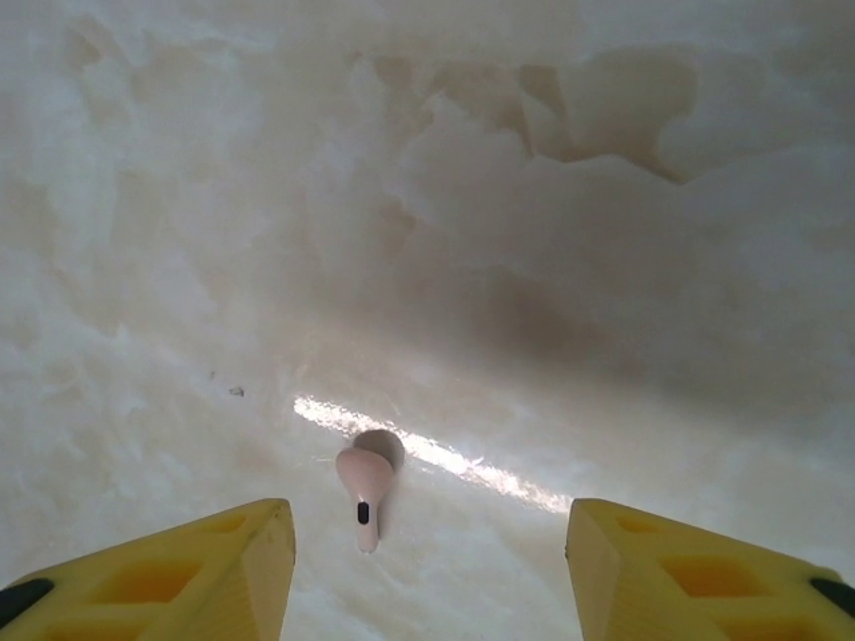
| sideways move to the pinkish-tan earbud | left by 0.7 inches |
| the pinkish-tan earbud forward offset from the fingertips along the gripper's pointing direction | 1.7 inches |
